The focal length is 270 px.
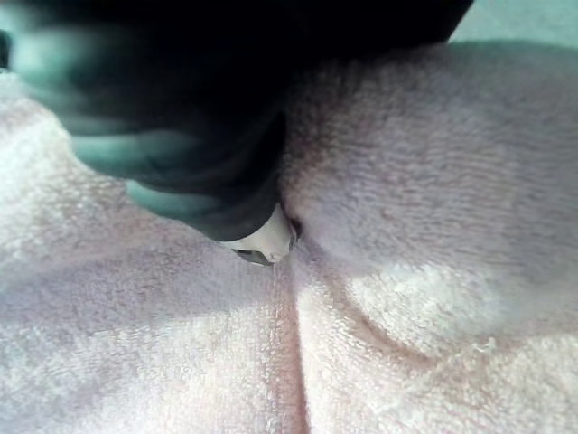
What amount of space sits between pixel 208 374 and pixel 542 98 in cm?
16.2

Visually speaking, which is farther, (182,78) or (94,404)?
(94,404)

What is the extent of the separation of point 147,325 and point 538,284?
153 millimetres

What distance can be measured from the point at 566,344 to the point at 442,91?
105 mm

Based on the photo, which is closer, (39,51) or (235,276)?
(39,51)

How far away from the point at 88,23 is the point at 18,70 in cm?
1.5

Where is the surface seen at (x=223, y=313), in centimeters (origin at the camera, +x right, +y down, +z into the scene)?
(-2.3, 3.4, 10.7)

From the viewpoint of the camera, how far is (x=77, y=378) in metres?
0.10

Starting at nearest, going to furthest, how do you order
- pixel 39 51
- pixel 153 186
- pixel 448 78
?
pixel 39 51 < pixel 153 186 < pixel 448 78

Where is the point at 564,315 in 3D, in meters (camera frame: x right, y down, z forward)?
(0.108, 0.034, 0.101)

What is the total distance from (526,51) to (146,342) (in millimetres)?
183

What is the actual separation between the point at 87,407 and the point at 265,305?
79mm

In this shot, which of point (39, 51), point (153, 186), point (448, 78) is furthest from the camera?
point (448, 78)

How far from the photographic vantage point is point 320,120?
9.7 cm

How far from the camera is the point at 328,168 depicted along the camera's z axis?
0.10 m

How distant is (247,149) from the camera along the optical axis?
63 mm

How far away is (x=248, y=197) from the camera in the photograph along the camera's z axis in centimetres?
7.5

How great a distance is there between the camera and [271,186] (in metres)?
0.08

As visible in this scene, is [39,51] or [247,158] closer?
[39,51]

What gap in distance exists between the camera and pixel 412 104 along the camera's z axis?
0.322 feet

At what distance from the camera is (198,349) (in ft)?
0.35

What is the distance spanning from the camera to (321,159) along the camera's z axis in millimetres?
97

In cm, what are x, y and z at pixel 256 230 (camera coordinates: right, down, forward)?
(-0.8, 0.1, 8.5)
